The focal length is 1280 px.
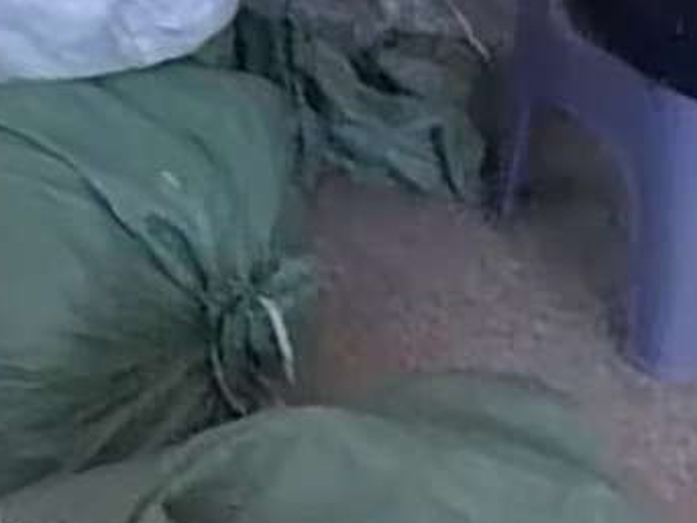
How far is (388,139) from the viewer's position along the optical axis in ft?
5.348

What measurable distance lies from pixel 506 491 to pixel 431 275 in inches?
23.14

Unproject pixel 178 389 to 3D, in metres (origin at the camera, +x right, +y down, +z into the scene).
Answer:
(-0.151, 0.114, 1.128)

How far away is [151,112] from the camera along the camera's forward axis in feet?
4.065

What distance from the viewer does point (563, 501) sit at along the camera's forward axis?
36.14 inches

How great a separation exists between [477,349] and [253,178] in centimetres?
39.1

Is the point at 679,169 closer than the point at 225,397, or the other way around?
the point at 225,397

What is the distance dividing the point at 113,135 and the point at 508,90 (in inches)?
22.00

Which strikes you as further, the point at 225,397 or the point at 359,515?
the point at 225,397

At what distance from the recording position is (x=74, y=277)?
3.687ft

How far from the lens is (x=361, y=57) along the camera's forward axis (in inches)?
70.43

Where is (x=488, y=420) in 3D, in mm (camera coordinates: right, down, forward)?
(108, 124, 1029)

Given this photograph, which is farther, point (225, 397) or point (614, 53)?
point (614, 53)

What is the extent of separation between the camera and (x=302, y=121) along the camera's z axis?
5.414 ft

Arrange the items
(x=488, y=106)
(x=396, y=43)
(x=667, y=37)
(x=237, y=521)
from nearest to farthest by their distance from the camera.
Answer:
(x=237, y=521)
(x=667, y=37)
(x=488, y=106)
(x=396, y=43)

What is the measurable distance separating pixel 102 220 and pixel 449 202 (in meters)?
0.560

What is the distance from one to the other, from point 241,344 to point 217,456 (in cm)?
24.9

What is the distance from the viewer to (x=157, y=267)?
1159mm

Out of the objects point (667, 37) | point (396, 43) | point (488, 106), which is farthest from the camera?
point (396, 43)

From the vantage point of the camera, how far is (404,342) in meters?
1.467

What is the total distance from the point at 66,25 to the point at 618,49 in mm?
640

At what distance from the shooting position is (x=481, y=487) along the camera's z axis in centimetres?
92.9

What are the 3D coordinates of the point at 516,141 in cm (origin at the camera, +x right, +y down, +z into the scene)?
(20.0, -14.6, 157.1)
